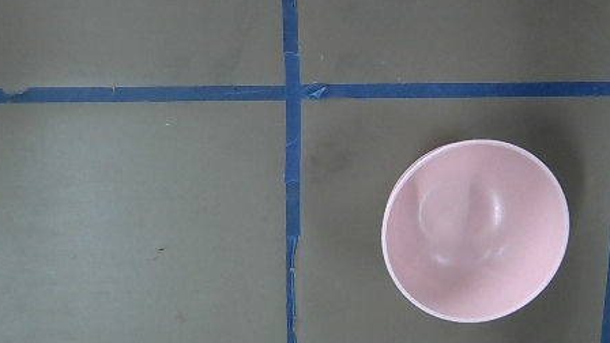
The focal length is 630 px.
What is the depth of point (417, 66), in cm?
42.6
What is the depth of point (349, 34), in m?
0.42
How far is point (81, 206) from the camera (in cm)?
43.0
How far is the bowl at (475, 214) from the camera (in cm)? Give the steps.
Actual span ~ 11.7 cm
Opposite edges: (475, 140), (475, 321)
Apparent span = 321 - 140 = 181 px
Depth = focal length * actual span / apparent span = 630 * 11.7 / 181 = 40.7 cm
